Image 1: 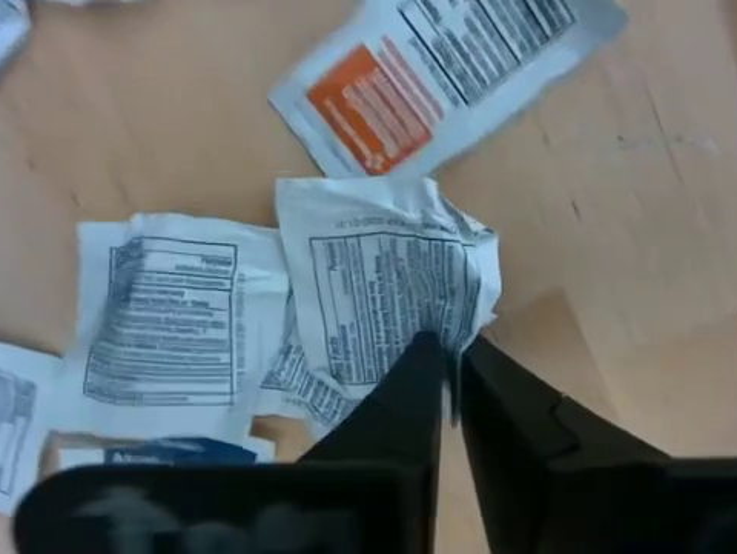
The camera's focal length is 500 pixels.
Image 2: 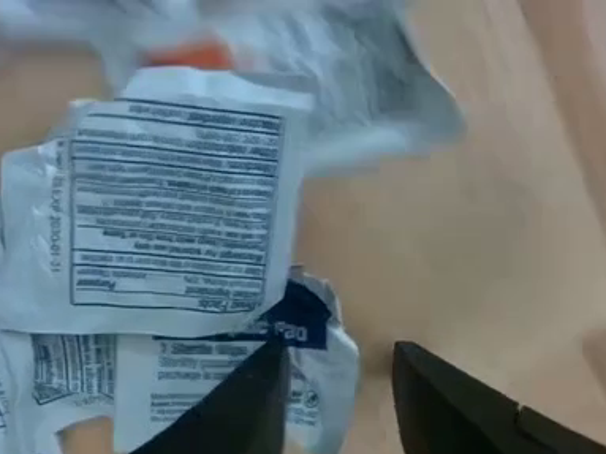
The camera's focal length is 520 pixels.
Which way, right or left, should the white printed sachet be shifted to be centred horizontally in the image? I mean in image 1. right
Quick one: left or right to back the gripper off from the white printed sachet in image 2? right
